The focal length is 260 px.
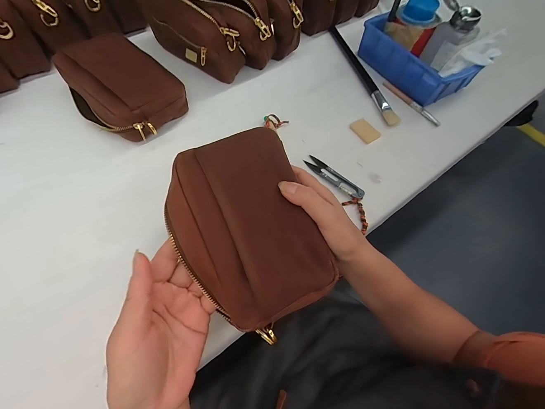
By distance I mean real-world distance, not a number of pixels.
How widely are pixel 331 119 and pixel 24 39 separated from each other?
1.678 ft

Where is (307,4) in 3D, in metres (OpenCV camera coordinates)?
(0.069, -0.393, 0.503)

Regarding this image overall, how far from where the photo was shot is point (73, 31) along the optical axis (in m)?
0.441

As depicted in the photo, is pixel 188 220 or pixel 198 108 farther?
pixel 198 108

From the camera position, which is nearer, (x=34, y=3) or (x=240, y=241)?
(x=240, y=241)

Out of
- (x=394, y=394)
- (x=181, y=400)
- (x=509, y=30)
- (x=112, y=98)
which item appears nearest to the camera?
(x=181, y=400)

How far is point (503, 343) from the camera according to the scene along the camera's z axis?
25.4 cm

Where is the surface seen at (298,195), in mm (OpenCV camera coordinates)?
(26, -9, 254)

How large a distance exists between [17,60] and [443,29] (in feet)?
2.339

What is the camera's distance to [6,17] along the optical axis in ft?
1.244

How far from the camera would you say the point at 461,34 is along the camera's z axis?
0.427 meters

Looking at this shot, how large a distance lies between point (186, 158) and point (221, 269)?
10.9cm

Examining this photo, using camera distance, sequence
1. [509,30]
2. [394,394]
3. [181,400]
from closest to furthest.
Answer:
1. [181,400]
2. [394,394]
3. [509,30]

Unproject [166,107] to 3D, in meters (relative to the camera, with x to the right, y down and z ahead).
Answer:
(-0.161, -0.147, 0.385)

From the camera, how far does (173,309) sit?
218 millimetres

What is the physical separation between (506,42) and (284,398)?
2.097 feet

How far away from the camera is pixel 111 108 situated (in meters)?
0.347

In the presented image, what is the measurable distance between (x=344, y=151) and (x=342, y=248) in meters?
0.199

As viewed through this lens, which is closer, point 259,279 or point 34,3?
point 259,279

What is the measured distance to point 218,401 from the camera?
434mm

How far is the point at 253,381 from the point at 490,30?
699 mm

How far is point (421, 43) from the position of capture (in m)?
0.466

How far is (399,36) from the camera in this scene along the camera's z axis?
18.34 inches
